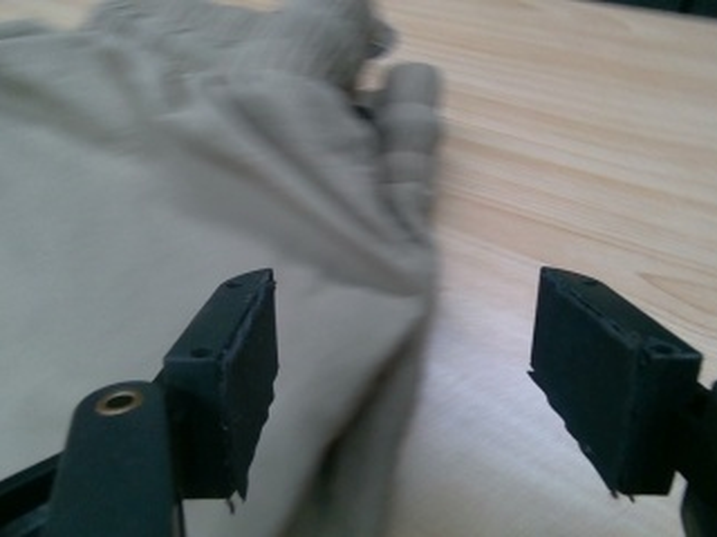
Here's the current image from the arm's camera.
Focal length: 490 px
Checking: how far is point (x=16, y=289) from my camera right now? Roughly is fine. About 197 millimeters from the camera.
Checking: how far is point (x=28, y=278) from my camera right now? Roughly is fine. About 200 millimeters from the camera.
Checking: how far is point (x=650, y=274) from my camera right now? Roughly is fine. About 184 millimeters from the camera.
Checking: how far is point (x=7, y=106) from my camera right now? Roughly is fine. About 255 millimeters from the camera.
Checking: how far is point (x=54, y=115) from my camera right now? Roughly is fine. About 248 millimeters from the camera.
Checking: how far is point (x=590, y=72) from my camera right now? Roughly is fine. About 255 millimeters from the camera.
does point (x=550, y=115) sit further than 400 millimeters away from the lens no
